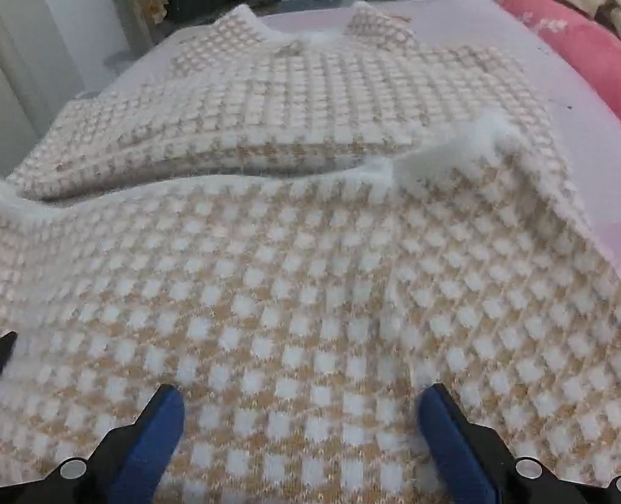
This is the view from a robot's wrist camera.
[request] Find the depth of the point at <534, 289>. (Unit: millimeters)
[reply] 118 mm
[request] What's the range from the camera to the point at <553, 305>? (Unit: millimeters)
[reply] 111 mm
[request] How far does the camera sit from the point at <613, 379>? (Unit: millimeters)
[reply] 85 mm
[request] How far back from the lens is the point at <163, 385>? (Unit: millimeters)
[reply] 102 mm
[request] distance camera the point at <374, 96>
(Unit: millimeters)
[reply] 209 mm
